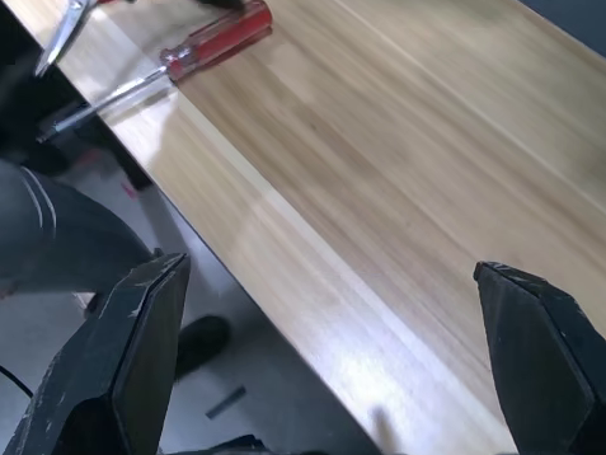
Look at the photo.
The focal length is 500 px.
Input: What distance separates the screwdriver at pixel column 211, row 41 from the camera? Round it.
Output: Estimated at 14 inches.
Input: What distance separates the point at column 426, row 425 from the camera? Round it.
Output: Estimated at 10 inches.
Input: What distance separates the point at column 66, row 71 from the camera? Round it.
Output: Estimated at 14 inches.
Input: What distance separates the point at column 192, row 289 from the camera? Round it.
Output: Estimated at 36 inches.
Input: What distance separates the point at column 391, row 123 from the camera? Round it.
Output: Estimated at 13 inches.
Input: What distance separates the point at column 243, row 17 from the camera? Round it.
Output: Estimated at 14 inches.
